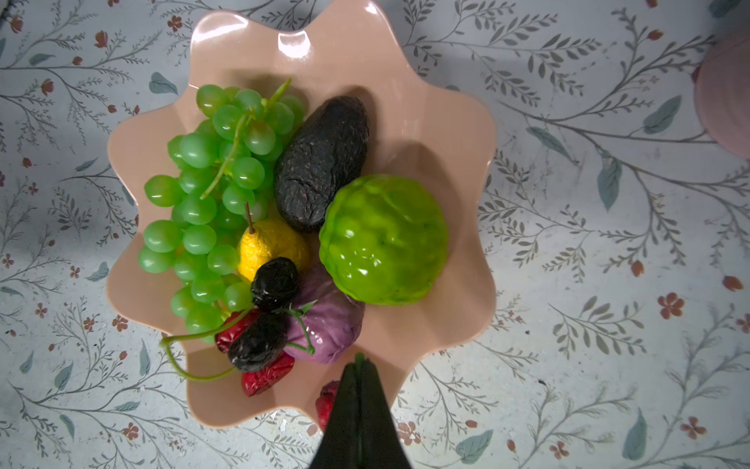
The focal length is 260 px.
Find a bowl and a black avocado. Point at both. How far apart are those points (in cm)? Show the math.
Bowl: pixel (431, 126), depth ≈ 16.1 cm
Black avocado: pixel (321, 162), depth ≈ 16.1 cm
Difference across the image ≈ 7.0 cm
Depth difference = 16.1 - 16.1 = 0.0 cm
Total distance = sqrt(difference across the image^2 + depth difference^2) = sqrt(7.0^2 + 0.0^2) = 7.0 cm
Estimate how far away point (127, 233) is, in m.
0.249
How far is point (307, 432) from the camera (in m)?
0.222
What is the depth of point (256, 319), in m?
0.136
